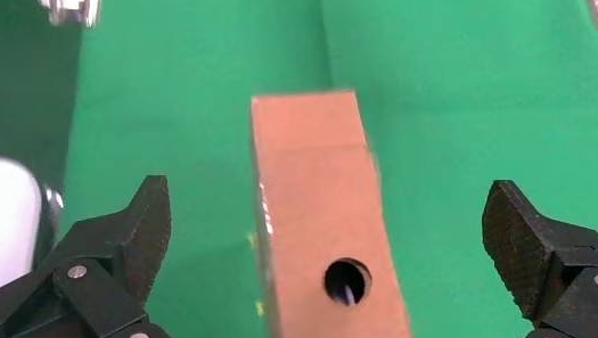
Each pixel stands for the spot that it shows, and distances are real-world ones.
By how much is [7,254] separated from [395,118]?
415 millimetres

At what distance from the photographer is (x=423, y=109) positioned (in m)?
0.525

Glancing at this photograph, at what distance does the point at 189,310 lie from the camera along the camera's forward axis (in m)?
0.454

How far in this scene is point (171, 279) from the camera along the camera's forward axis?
0.465 m

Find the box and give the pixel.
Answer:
[316, 229]

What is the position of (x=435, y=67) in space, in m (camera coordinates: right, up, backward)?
(0.150, 0.111, -0.543)

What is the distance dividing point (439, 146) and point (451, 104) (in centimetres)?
5.2

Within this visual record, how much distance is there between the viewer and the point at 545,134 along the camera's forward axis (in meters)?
0.508

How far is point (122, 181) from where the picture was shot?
51.0 centimetres

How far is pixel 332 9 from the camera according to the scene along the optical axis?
57.7 cm

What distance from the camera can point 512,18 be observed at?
0.563 meters

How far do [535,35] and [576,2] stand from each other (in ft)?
0.239

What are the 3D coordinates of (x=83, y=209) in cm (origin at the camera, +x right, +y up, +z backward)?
(-21.8, -4.1, -50.2)

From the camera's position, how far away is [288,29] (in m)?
0.571

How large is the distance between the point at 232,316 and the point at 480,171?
0.278 meters
